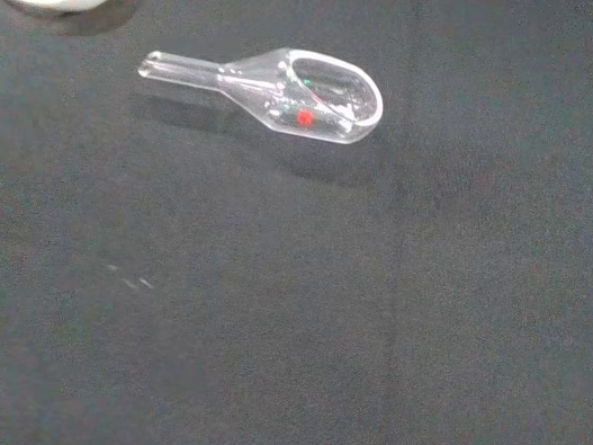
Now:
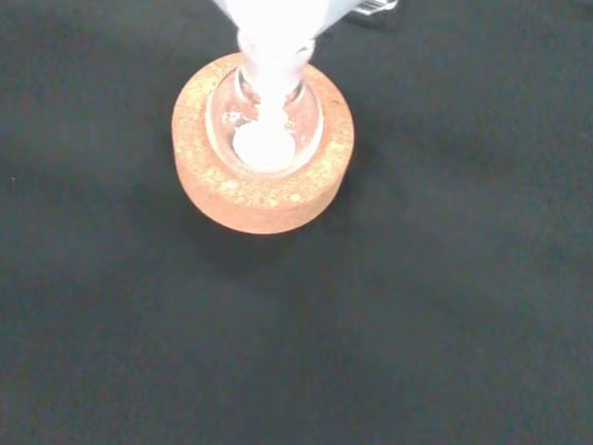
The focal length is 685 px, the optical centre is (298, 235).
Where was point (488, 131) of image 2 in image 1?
out of view
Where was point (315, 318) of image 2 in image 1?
out of view
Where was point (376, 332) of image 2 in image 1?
out of view
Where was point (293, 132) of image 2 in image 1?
out of view
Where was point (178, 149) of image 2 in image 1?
out of view
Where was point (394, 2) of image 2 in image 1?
out of view
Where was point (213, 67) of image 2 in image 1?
out of view
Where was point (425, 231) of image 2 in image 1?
out of view
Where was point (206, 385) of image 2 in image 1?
out of view
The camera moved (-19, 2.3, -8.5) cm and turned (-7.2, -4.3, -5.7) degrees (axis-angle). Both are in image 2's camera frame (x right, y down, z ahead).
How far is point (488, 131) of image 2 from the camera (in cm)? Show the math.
Match in image 1: out of view, so can't triangulate
Depth by eye ≈ 33.9 cm
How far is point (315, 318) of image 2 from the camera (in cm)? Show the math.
Match in image 1: out of view, so can't triangulate
Depth by eye ≈ 29.4 cm
